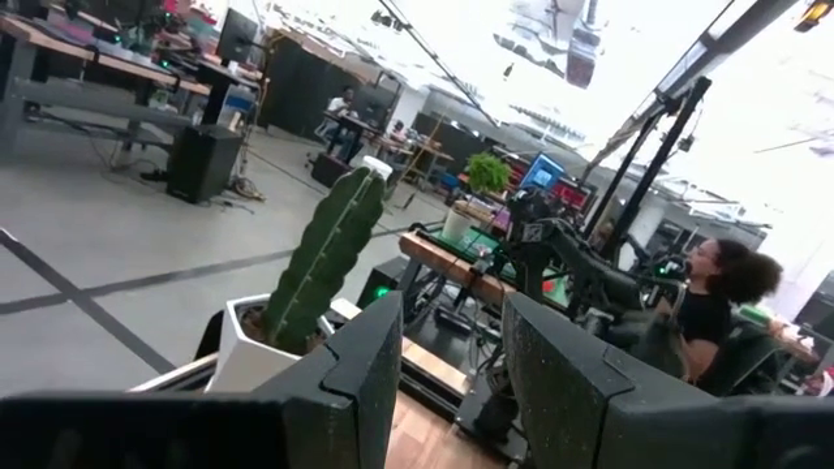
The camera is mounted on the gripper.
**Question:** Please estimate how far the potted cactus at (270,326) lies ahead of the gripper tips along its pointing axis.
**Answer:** around 12.8 in

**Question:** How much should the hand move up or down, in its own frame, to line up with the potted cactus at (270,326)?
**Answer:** down by 8.2 in

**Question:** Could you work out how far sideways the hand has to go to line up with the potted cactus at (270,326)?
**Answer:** left by 7.2 in

